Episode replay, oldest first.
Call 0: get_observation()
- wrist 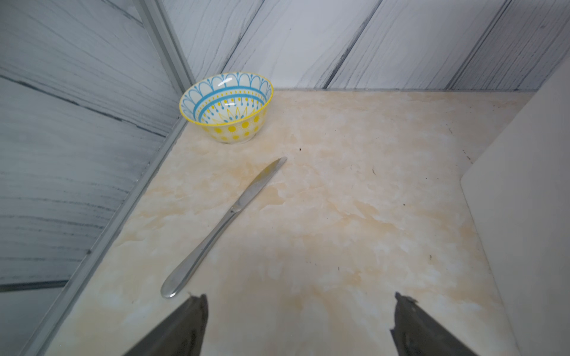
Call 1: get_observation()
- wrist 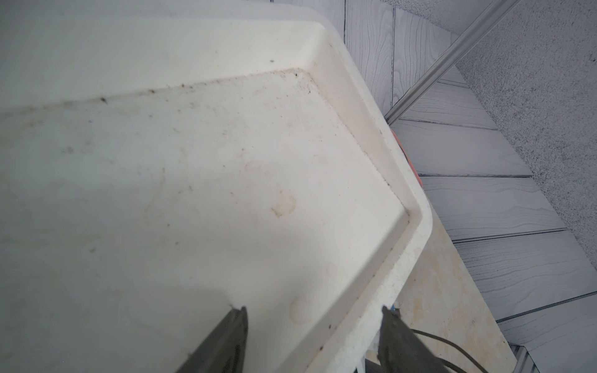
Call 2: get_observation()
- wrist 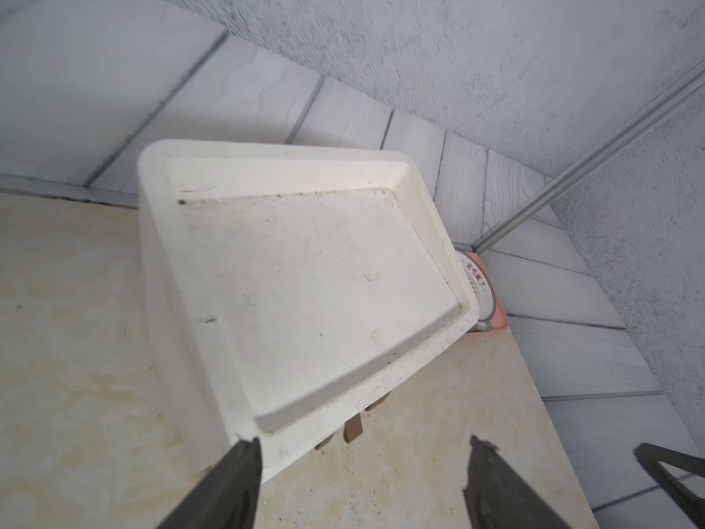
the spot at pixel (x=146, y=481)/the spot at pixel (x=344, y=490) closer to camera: the spot at pixel (x=146, y=481)
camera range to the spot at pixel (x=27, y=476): 26.6 centimetres
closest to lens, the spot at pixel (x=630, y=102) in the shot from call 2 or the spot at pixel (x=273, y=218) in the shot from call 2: the spot at pixel (x=273, y=218) in the shot from call 2
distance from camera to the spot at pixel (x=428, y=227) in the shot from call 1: 17.1 centimetres
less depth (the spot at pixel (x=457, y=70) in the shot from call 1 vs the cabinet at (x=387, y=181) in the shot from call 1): the cabinet at (x=387, y=181) in the shot from call 1
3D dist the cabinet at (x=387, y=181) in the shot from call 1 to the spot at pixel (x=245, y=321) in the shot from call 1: 14.7 centimetres
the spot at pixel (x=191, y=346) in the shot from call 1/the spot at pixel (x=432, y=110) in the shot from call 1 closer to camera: the spot at pixel (x=191, y=346) in the shot from call 1
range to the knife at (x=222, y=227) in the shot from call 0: 20.4 centimetres
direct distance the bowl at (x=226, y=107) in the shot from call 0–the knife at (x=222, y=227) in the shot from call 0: 19.7 centimetres
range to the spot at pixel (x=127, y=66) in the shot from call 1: 9.9 centimetres
